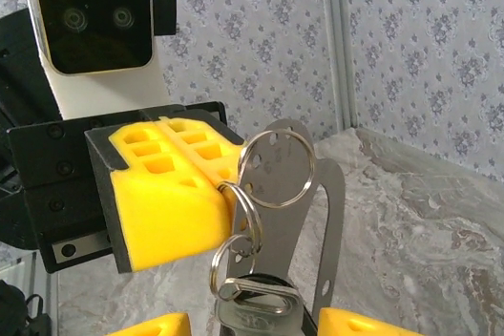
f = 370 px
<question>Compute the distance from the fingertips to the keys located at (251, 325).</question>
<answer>The keys located at (251, 325) are 24 mm away.</answer>
